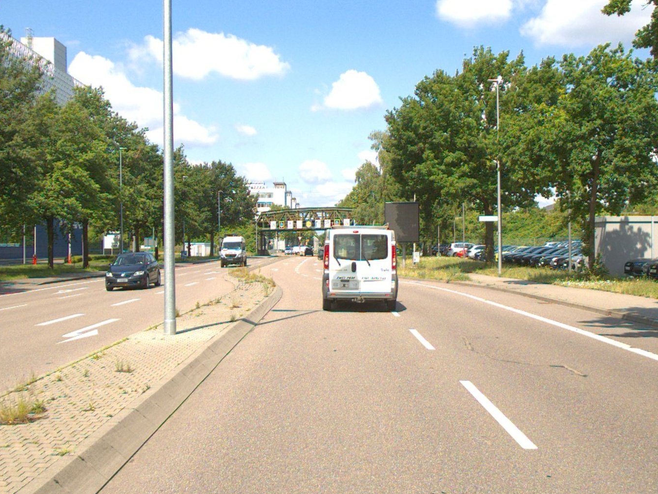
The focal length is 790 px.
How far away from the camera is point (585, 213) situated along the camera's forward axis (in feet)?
105

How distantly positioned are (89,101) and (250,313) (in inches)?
2366

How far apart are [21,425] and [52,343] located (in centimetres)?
813

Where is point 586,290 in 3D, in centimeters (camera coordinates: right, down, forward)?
(888, 143, 2703)

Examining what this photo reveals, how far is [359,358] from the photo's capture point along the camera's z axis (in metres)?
11.1

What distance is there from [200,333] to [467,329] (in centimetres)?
548

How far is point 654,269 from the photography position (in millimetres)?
31764

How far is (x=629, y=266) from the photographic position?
112 feet

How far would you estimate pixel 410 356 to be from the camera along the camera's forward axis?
1139cm

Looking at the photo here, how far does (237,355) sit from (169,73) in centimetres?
438

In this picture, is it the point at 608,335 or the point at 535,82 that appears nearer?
the point at 608,335

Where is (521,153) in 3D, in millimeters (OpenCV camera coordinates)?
(7447, -3437, 30329)

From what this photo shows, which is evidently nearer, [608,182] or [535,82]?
[608,182]

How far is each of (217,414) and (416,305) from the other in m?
15.0

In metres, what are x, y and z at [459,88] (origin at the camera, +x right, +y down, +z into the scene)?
(8.33, -9.69, 50.19)

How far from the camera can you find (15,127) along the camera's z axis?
46.4 m

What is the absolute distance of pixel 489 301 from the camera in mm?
24052

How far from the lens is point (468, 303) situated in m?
23.0

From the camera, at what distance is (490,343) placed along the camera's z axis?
13.1 m

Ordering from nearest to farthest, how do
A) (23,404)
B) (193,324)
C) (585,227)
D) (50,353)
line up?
(23,404) → (50,353) → (193,324) → (585,227)

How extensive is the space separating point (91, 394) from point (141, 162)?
71.0 m

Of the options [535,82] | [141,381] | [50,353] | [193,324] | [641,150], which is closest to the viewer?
[141,381]

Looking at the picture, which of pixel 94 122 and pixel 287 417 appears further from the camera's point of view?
pixel 94 122
